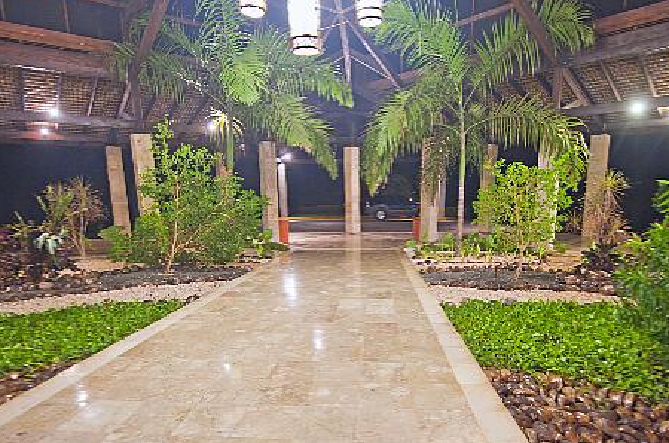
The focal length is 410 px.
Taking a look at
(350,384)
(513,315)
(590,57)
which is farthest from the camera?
(590,57)

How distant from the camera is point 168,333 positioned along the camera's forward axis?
409cm

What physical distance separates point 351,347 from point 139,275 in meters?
5.04

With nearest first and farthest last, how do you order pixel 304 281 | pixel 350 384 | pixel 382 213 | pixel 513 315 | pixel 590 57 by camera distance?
pixel 350 384 < pixel 513 315 < pixel 304 281 < pixel 590 57 < pixel 382 213

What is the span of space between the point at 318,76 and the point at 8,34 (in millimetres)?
6080

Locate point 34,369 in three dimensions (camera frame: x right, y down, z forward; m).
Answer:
(-2.40, 1.20, 3.34)

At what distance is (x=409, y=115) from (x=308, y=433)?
253 inches

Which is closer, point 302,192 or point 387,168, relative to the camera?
point 387,168

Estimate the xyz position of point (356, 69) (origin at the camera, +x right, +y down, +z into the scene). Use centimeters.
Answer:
(69, -459, 1297)

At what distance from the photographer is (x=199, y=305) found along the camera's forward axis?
5.14 metres

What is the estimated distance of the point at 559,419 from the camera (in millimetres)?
2365

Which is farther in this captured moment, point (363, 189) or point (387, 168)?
point (363, 189)

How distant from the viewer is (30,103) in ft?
34.0

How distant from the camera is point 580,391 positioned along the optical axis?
270 cm

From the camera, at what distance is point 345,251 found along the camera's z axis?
10030 mm

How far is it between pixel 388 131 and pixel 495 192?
231 cm

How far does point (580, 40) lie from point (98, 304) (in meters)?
9.32

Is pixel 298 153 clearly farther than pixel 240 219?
Yes

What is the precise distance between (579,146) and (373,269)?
13.3 feet

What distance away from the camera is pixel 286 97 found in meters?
9.42

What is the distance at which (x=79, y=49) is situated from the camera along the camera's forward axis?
939cm

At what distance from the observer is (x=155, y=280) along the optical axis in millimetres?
6790

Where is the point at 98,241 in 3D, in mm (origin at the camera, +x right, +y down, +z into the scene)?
(-6824, 630, 12334)
